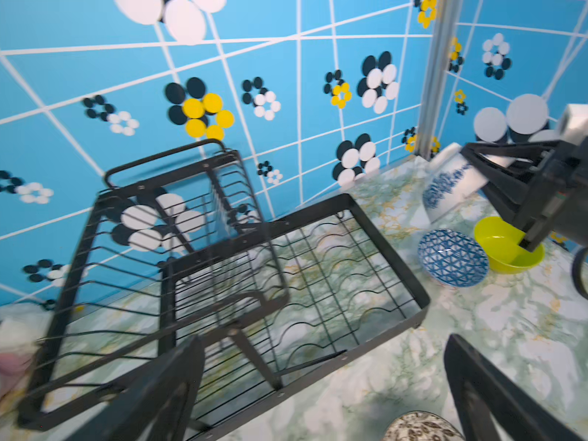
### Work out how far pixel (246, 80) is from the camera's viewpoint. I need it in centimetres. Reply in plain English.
That's 46 centimetres.

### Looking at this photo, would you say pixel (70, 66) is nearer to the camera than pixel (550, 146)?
No.

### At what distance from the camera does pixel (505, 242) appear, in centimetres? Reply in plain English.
Around 46 centimetres.

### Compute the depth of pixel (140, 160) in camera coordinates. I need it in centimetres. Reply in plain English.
Pixel (140, 160) sits about 46 centimetres away.

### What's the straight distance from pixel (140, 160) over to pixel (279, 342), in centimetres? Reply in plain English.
Roughly 38 centimetres.

